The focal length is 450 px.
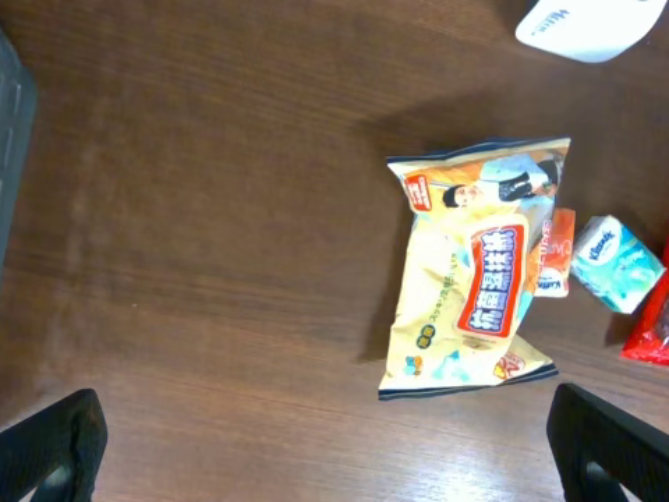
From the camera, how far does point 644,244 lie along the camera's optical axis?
1.361 ft

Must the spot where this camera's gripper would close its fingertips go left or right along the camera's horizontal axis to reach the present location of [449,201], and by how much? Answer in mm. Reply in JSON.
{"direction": "right", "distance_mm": 87}

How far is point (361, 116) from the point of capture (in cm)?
38.4

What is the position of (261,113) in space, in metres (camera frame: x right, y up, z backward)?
(-0.061, 0.114, -0.375)

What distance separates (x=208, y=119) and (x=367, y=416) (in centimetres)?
28.7

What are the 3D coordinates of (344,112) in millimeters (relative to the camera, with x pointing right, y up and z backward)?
(9, 117, -382)

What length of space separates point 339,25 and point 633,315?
14.59 inches

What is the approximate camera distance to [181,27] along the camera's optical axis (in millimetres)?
365

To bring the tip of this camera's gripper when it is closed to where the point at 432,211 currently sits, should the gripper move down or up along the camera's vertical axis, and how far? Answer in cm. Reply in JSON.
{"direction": "up", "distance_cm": 6.4}

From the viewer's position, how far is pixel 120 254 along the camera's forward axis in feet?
1.211

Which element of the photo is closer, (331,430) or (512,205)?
(512,205)

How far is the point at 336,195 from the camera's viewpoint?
1.263ft

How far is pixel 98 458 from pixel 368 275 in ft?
1.009

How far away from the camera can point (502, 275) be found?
334 mm

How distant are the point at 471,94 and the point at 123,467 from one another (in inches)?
17.20

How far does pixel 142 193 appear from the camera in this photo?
14.51 inches

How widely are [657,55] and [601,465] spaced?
18.21 inches

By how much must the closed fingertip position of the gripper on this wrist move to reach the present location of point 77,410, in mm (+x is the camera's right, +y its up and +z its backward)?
(-47, 4, 10)

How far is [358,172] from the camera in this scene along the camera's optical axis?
0.386 m

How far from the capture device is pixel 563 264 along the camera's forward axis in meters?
0.376

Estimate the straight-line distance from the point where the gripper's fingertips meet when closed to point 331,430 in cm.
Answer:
32.4

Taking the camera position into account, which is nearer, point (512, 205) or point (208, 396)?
point (512, 205)

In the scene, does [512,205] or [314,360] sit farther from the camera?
[314,360]

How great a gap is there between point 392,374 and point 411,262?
92 millimetres

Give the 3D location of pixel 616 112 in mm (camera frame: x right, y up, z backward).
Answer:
(254, 125, -406)
